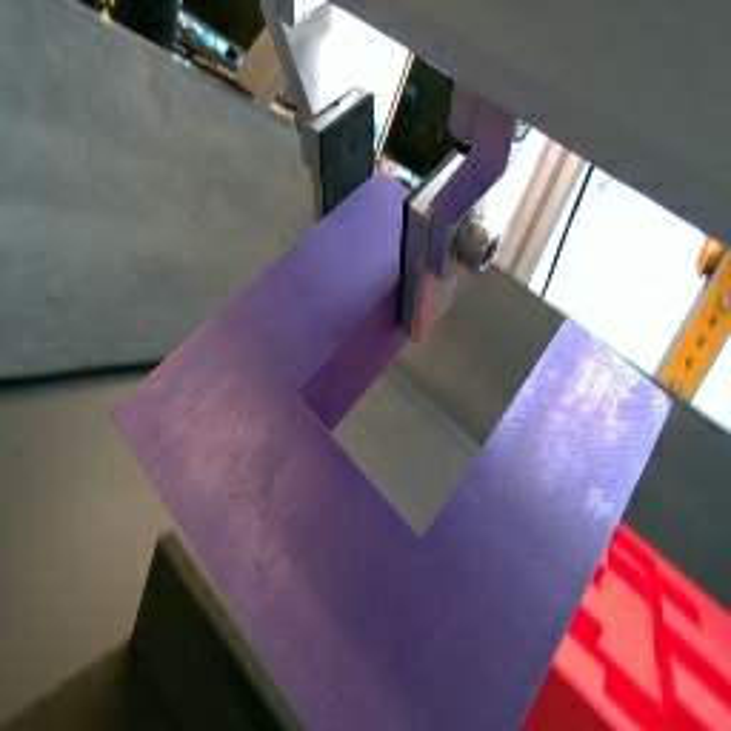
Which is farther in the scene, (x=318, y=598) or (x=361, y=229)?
(x=361, y=229)

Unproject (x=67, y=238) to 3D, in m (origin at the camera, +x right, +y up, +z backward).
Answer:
(-0.189, 0.062, -0.287)

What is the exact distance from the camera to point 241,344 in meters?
0.17

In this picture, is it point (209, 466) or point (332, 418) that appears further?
point (332, 418)

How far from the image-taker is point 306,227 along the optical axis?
0.53 meters

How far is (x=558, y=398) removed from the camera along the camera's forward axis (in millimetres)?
159

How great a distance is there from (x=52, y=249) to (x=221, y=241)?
14.6 cm

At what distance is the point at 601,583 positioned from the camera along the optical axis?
318mm

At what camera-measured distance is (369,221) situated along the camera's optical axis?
0.655ft

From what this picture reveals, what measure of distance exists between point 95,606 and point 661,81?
0.758 feet

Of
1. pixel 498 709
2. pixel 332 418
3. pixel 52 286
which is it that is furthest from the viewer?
pixel 52 286

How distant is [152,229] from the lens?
0.34 m

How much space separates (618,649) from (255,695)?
0.775 ft

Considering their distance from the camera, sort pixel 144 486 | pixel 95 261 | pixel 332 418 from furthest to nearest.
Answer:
pixel 95 261
pixel 144 486
pixel 332 418

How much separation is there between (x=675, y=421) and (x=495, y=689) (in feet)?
1.45

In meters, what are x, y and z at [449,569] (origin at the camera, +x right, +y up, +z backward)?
(0.028, -0.046, -0.134)

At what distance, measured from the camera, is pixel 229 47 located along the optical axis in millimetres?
2972

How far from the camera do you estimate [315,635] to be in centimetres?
12.7

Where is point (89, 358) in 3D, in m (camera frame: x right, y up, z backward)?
(-0.173, 0.003, -0.286)

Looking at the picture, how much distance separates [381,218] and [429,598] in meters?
0.12

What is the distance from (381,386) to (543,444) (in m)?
0.36

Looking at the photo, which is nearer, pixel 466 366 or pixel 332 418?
pixel 332 418

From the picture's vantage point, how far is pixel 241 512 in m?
0.14
